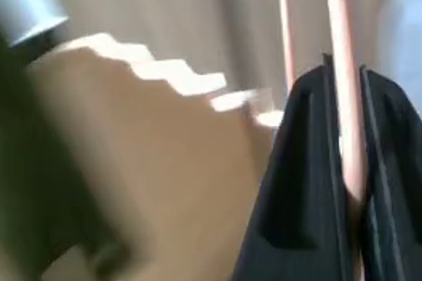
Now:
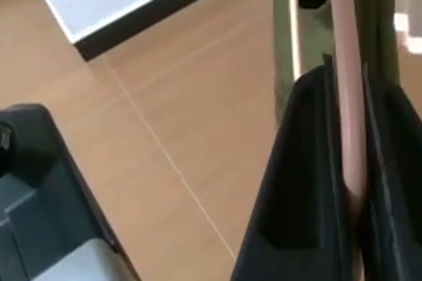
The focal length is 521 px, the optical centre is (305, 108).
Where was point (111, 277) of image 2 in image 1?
out of view
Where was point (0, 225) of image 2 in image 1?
out of view
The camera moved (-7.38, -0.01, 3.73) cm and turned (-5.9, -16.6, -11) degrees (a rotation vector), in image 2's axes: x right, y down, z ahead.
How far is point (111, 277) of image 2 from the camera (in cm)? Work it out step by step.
Same point in image 1: out of view, so can't triangulate
Estimated depth ≈ 39.6 cm
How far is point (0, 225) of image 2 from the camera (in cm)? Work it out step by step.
Same point in image 1: out of view, so can't triangulate
Estimated depth ≈ 44.7 cm
